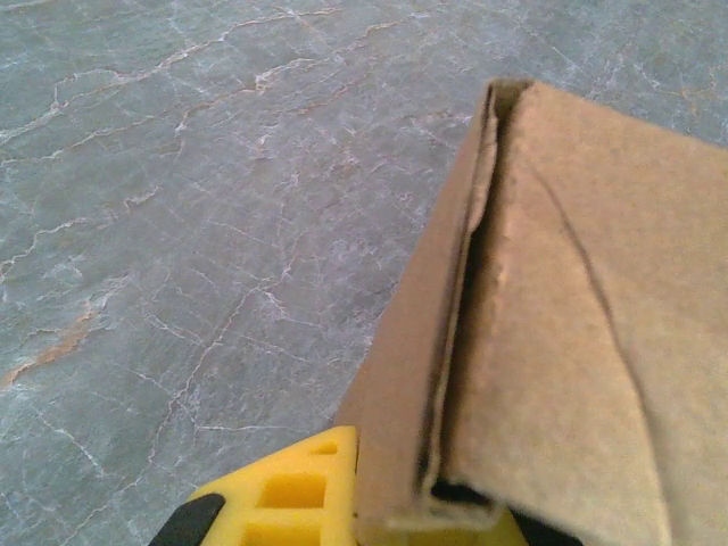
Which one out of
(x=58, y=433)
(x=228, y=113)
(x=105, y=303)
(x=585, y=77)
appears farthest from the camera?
(x=585, y=77)

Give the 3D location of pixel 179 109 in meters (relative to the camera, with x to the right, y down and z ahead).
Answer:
(-0.087, -0.079, 0.215)

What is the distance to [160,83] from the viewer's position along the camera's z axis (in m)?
0.221

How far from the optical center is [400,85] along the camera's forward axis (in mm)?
253

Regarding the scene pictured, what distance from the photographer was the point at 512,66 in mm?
282

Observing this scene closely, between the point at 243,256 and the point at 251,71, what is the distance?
4.48 inches

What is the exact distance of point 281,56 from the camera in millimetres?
246

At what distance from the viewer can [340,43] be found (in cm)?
26.1

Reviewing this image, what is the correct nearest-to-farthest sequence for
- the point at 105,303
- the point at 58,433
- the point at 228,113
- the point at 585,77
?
1. the point at 58,433
2. the point at 105,303
3. the point at 228,113
4. the point at 585,77

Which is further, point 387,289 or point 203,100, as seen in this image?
point 203,100

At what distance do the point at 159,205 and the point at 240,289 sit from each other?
5.2 cm

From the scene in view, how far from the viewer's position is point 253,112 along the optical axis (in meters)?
0.223

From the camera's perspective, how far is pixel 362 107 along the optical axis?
23.9cm

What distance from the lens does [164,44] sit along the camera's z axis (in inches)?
9.20

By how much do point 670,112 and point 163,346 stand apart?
0.332 metres

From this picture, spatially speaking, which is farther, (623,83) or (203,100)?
(623,83)

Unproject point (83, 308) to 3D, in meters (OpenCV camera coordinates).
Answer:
(-0.100, 0.013, 0.162)

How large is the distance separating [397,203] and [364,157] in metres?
0.030

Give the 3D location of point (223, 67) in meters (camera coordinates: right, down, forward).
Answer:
(-0.071, -0.109, 0.234)

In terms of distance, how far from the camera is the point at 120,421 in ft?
0.483

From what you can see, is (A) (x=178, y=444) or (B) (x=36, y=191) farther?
(B) (x=36, y=191)

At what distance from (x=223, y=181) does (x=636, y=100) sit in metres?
0.268

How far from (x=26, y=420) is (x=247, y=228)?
10.2 centimetres
